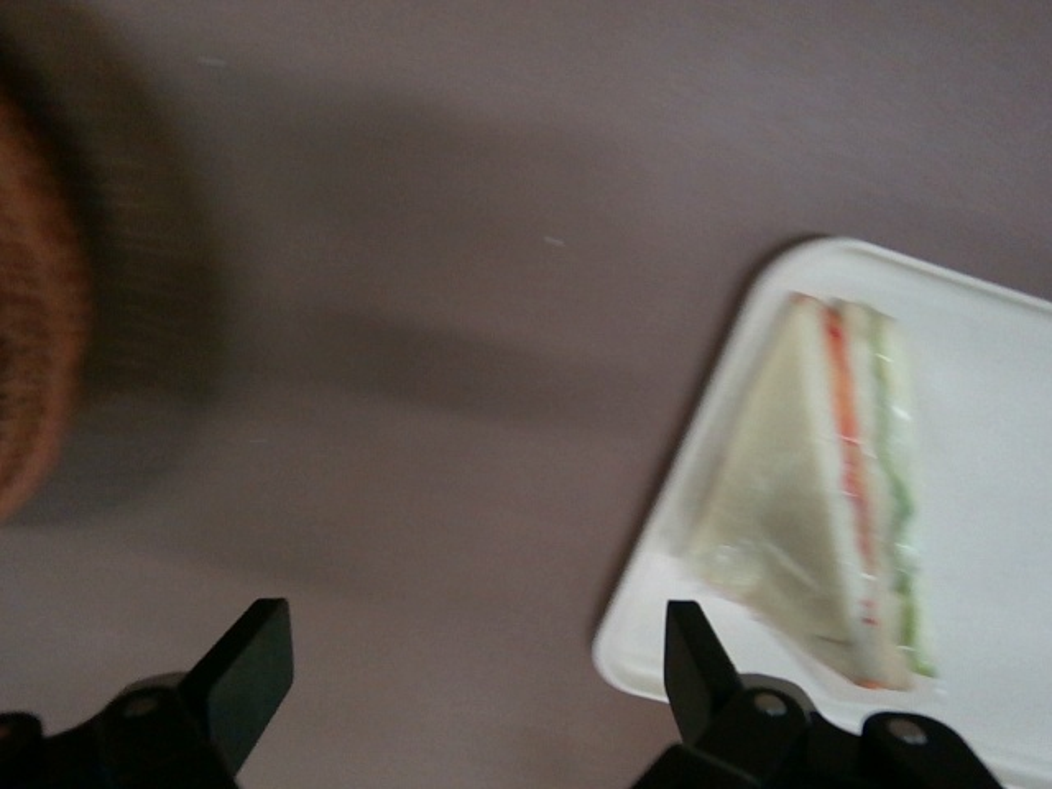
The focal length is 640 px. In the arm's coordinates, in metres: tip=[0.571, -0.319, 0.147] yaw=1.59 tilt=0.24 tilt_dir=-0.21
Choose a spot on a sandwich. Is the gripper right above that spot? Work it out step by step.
Sandwich: pixel (839, 493)
Spot straight below the gripper: (520, 390)
Error right in the picture ≈ 0.145 m
Error up in the picture ≈ -0.038 m
Picture right, in the arm's axes = (cos(yaw), sin(yaw)) = (cos(1.59), sin(1.59)) = (-0.019, 1.000)
Picture up, in the arm's axes = (-sin(yaw), cos(yaw)) = (-1.000, -0.019)
Move = error right * picture right + error up * picture up = 0.145 * (-0.019, 1.000) + (-0.038) * (-1.000, -0.019) = (0.035, 0.146) m
New position = tip + move = (0.571, -0.319) + (0.035, 0.146) = (0.606, -0.173) m
Length of the move = sqrt(0.035^2 + 0.146^2) = 0.150 m
Lined up (within 0.02 m)? 0.150 >= 0.02, so no
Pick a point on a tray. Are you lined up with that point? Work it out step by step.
Tray: pixel (987, 378)
Spot straight below the gripper: (520, 390)
Error right in the picture ≈ 0.212 m
Error up in the picture ≈ 0.009 m
Picture right, in the arm's axes = (cos(yaw), sin(yaw)) = (cos(1.59), sin(1.59)) = (-0.019, 1.000)
Picture up, in the arm's axes = (-sin(yaw), cos(yaw)) = (-1.000, -0.019)
Move = error right * picture right + error up * picture up = 0.212 * (-0.019, 1.000) + 0.009 * (-1.000, -0.019) = (-0.013, 0.212) m
New position = tip + move = (0.571, -0.319) + (-0.013, 0.212) = (0.558, -0.107) m
Length of the move = sqrt((-0.013)^2 + 0.212^2) = 0.212 m
Lined up (within 0.02 m)? 0.212 >= 0.02, so no
